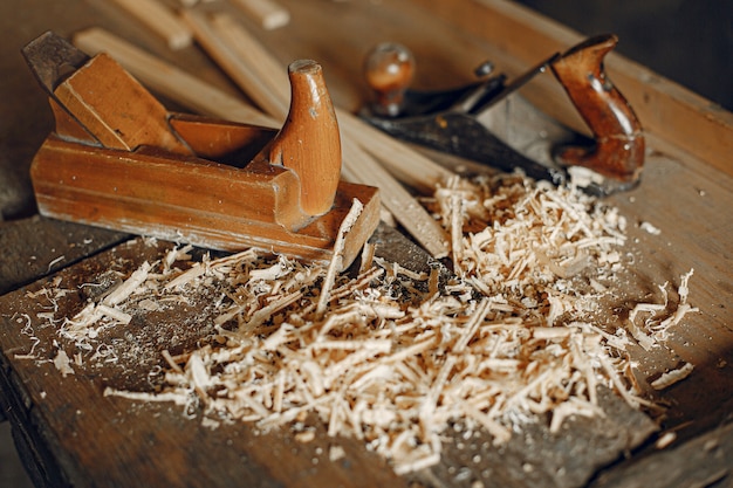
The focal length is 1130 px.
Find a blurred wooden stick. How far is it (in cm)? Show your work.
Pixel: (170, 78)
Opposite edges: (76, 34), (278, 125)
Span in the image = √((278 − 76)² + (125 − 34)²) = 222 px
Actual span ≈ 18.5 cm
Depth = focal length × actual span ÷ span in the image = 1130 × 18.5 ÷ 222 = 94.2 cm
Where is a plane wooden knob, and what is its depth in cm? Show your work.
Pixel: (310, 138)
Opposite edges: (303, 60), (316, 214)
Span in the image = √((316 − 303)² + (214 − 60)²) = 155 px
Actual span ≈ 9.7 cm
Depth = focal length × actual span ÷ span in the image = 1130 × 9.7 ÷ 155 = 70.7 cm
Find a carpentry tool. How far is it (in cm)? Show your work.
Pixel: (192, 163)
Opposite edges: (55, 131), (378, 212)
Span in the image = √((378 − 55)² + (212 − 131)²) = 333 px
Actual span ≈ 21.8 cm
Depth = focal length × actual span ÷ span in the image = 1130 × 21.8 ÷ 333 = 74.0 cm
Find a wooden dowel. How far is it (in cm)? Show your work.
Pixel: (347, 124)
Opposite edges: (194, 14), (447, 244)
Span in the image = √((447 − 194)² + (244 − 14)²) = 342 px
Actual span ≈ 26.3 cm
Depth = focal length × actual span ÷ span in the image = 1130 × 26.3 ÷ 342 = 86.9 cm
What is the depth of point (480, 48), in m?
1.031
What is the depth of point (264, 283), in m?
0.719
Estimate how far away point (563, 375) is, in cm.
65.6
